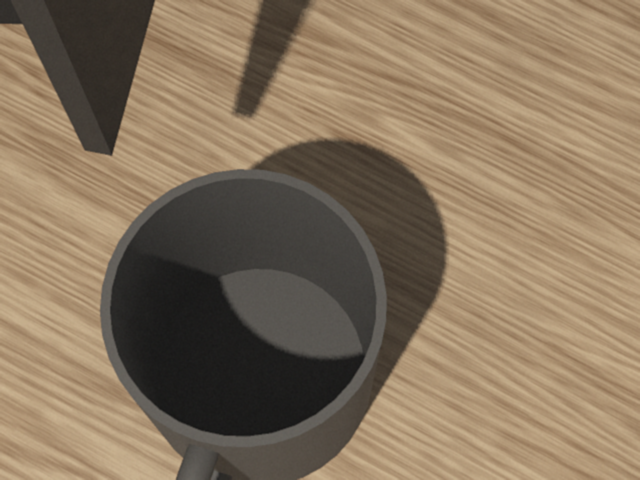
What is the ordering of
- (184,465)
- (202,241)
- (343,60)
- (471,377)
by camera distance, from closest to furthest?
1. (184,465)
2. (202,241)
3. (471,377)
4. (343,60)

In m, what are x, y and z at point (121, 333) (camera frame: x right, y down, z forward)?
(-0.062, 0.029, 0.385)

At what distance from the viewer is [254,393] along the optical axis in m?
0.458

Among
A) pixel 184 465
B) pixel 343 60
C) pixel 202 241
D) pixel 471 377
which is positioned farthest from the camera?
pixel 343 60

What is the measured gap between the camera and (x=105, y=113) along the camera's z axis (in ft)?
1.082

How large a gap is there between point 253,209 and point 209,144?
9.4cm

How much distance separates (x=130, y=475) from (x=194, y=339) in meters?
0.055

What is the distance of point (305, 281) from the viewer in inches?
18.56

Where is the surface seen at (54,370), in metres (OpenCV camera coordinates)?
(-0.100, 0.049, 0.465)

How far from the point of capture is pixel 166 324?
466 millimetres

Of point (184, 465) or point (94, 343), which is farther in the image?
point (94, 343)

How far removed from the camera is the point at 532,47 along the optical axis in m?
0.505

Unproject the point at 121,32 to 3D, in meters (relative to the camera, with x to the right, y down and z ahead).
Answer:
(-0.053, -0.055, 0.330)

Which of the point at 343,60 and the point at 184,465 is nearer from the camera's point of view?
the point at 184,465

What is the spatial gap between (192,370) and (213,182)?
0.108m

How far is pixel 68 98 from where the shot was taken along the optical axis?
0.311 meters

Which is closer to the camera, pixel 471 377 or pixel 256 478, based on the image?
pixel 256 478

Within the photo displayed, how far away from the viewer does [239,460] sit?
15.04 inches

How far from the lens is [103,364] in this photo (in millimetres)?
466

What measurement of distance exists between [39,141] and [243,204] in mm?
130

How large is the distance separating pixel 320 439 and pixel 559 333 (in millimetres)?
127

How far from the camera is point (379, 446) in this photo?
1.498 feet

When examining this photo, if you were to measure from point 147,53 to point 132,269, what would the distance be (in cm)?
14.5
